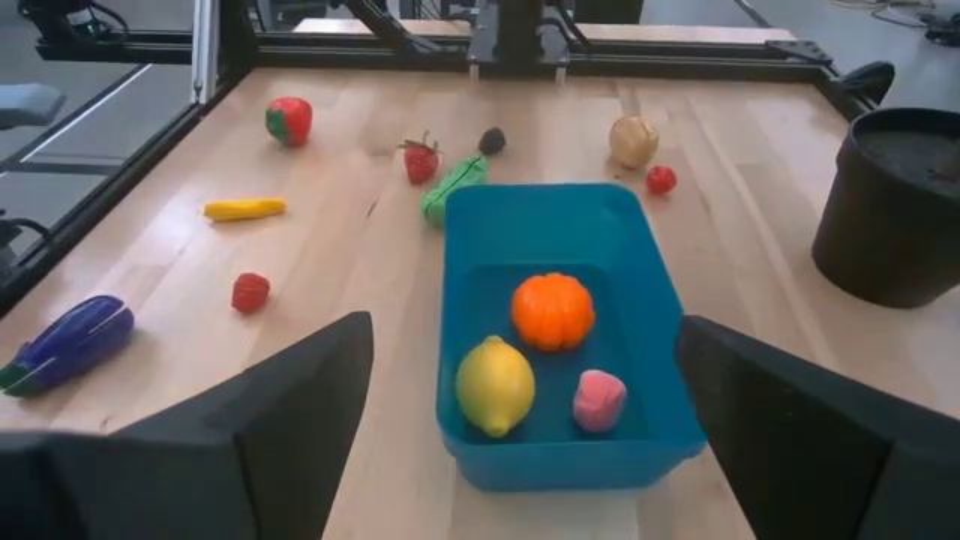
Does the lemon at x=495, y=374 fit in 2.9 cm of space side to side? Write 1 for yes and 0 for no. 0
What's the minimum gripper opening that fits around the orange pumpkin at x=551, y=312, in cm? Maybe 5.0 cm.
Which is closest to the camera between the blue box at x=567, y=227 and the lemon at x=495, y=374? The nearer one is the lemon.
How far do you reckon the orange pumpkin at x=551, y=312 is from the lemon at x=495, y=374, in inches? It's about 2.4 in.
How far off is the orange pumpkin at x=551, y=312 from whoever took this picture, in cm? Close to 29.7 cm.
